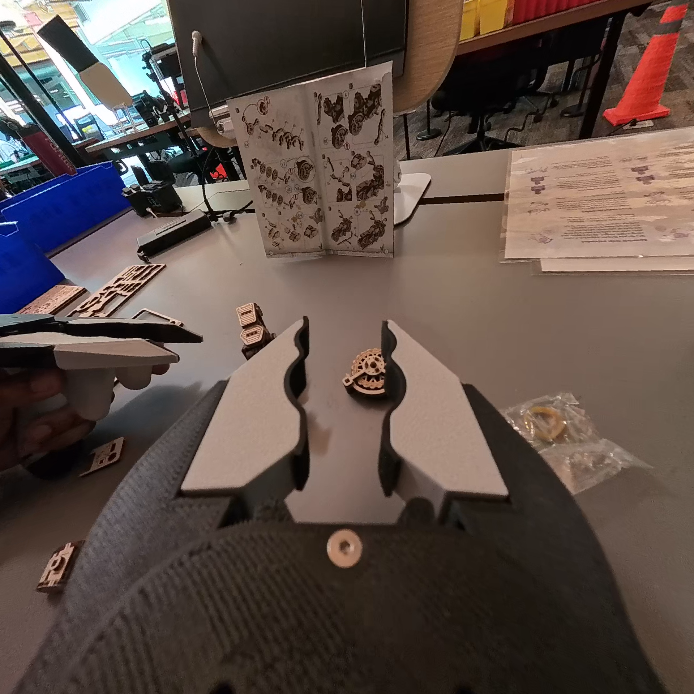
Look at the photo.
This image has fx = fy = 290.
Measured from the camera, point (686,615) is 0.113 m away.
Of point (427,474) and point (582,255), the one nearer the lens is point (427,474).
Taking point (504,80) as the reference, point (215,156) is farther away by 0.861 m.
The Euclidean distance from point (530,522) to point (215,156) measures 3.096 m.
